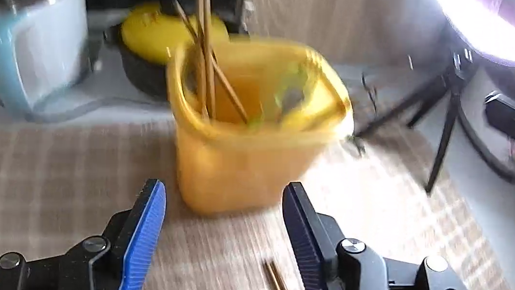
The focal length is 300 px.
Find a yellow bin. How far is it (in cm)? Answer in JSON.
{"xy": [232, 166], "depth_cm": 21.8}
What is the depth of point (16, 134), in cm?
31.1
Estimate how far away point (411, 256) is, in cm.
28.0
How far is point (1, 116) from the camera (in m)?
0.32
